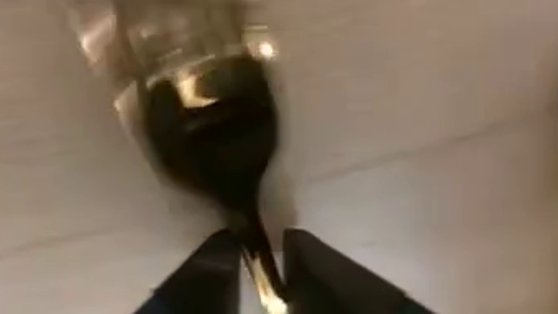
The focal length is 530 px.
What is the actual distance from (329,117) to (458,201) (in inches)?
1.36

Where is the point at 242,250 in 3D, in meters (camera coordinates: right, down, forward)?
(-0.007, 0.017, 0.097)

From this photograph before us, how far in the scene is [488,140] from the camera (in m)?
0.11

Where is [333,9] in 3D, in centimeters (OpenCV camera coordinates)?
(0.8, -2.4, 8.8)

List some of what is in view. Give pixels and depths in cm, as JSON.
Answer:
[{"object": "fork", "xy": [214, 137], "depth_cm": 9.0}]

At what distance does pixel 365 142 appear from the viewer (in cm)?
10.1

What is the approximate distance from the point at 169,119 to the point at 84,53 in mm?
17

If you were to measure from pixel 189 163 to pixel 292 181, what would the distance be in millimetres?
20

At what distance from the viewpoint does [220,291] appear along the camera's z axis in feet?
0.24

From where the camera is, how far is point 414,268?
11.9 cm

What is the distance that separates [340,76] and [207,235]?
0.04 m

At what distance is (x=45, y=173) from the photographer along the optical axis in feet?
0.29

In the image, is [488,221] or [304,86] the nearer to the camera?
[304,86]

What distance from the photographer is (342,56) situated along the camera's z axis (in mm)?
92

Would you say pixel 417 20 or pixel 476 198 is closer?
pixel 417 20

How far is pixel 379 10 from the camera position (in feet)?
0.29

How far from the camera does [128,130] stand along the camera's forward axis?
3.39 inches
